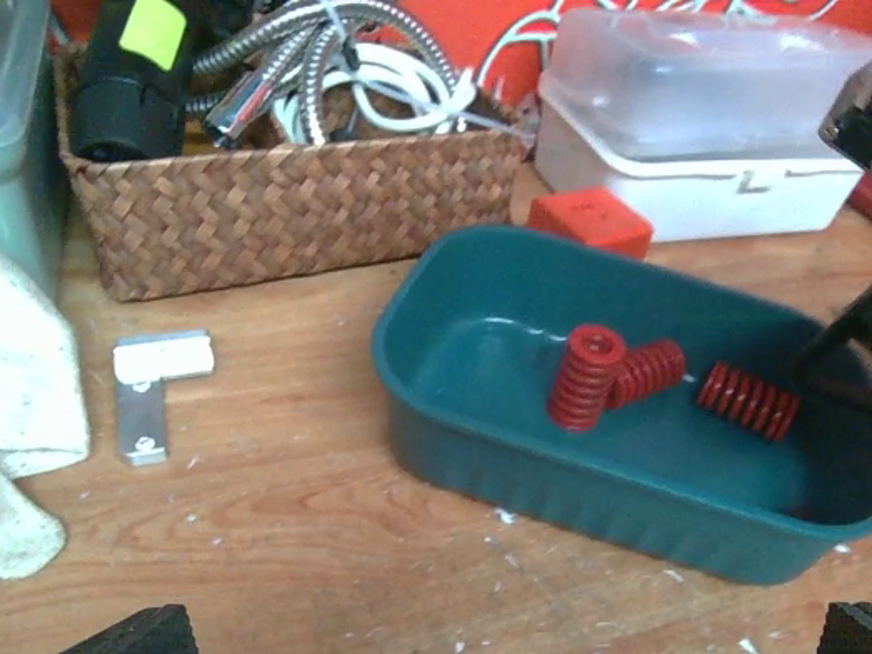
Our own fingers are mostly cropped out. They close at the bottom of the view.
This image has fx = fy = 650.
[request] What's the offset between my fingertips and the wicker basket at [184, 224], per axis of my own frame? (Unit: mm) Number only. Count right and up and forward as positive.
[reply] (-177, 10, 287)
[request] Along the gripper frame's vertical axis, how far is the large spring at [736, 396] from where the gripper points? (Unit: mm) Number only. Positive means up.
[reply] -81
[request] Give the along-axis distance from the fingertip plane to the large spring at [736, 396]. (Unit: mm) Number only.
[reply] 265
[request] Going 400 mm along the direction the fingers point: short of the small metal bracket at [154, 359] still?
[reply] No.
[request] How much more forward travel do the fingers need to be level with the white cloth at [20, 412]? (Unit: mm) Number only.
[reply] 178
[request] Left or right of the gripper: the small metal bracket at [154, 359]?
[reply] left
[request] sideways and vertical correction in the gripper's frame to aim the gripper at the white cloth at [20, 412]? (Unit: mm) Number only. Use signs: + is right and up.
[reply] (-213, -51)
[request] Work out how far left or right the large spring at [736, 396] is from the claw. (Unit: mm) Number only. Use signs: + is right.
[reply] 129
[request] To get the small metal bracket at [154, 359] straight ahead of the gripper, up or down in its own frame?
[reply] down
